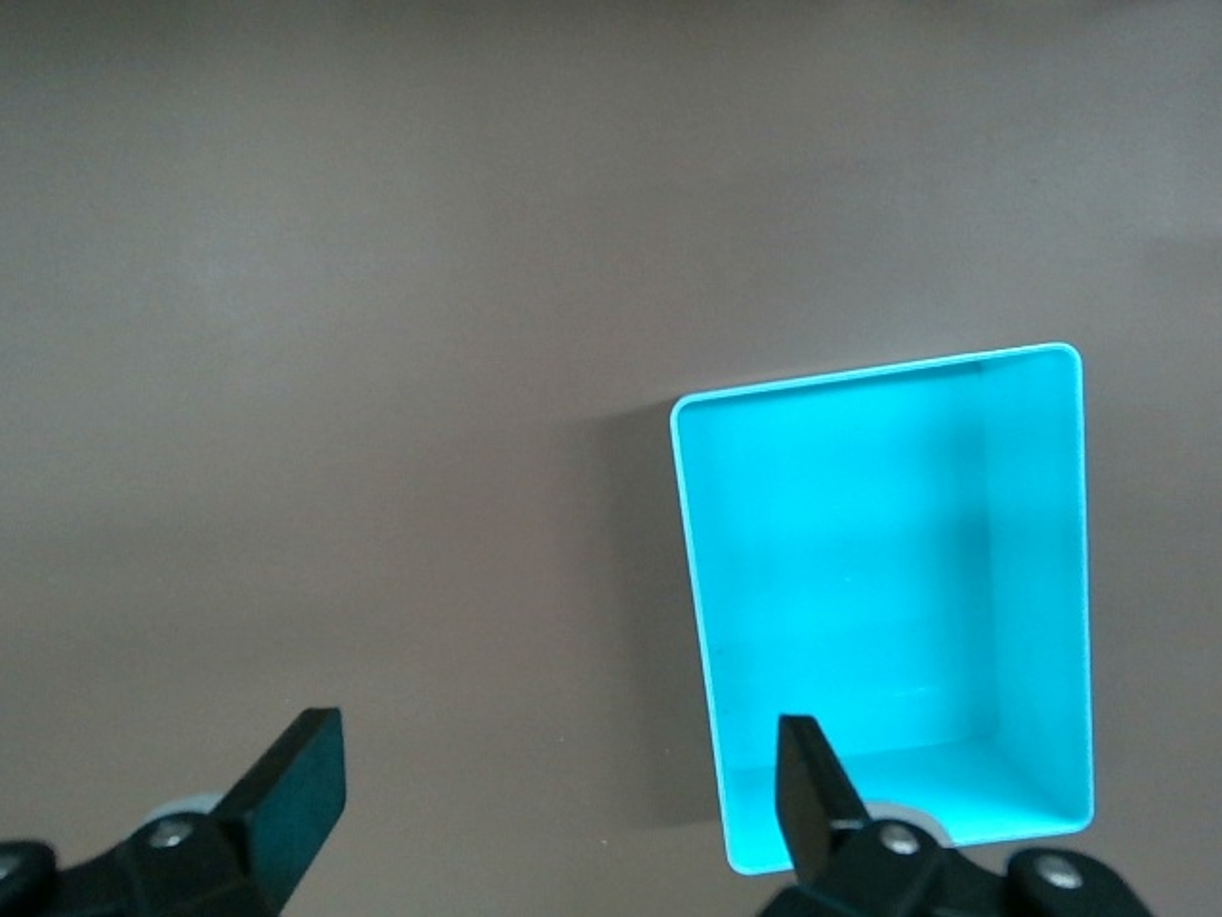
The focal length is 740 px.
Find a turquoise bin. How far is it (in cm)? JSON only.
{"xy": [884, 520], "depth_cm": 54.4}
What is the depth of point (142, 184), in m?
0.504
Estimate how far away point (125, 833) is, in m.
0.590
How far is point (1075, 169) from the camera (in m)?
0.500
